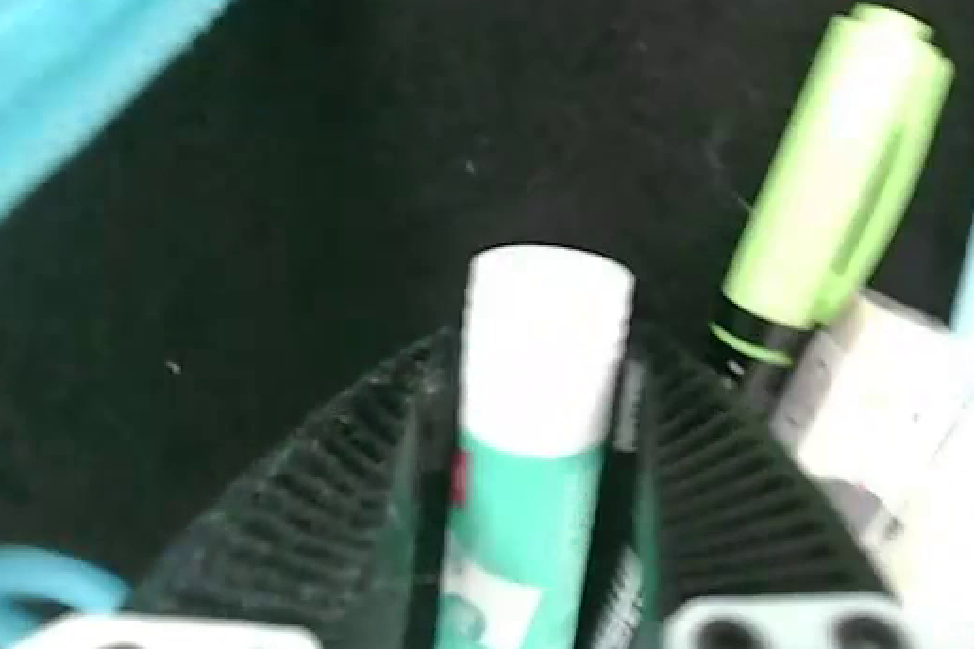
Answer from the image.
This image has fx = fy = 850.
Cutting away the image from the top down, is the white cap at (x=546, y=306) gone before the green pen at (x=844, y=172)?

No.

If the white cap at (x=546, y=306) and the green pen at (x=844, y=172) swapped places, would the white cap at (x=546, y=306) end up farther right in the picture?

Yes.

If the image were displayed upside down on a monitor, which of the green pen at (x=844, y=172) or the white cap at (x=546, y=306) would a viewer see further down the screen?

The green pen.

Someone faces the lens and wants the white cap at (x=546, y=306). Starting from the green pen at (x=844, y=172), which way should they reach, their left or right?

Right.

